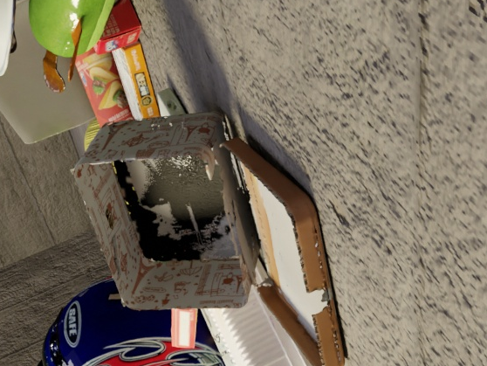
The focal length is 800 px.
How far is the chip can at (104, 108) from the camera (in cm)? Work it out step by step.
Edges: (80, 56), (88, 146)
Physical span across the view: about 12.9 cm
Span in the image = sqrt((88 - 80)^2 + (146 - 56)^2) = 90 px
Distance from the camera = focal length * physical span / span in the image = 800 * 12.9 / 90 = 114.7 cm
